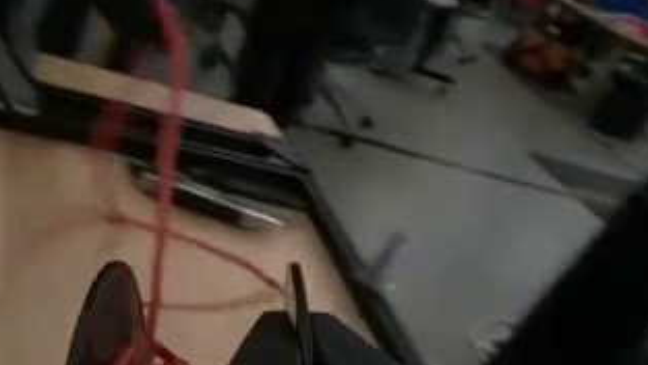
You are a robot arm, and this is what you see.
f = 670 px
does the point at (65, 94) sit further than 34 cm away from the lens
Yes.

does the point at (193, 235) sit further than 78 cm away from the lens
No.

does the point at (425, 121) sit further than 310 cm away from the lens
Yes.

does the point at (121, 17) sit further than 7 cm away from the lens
Yes.

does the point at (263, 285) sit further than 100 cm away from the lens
No.

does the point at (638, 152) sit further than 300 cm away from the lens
Yes.

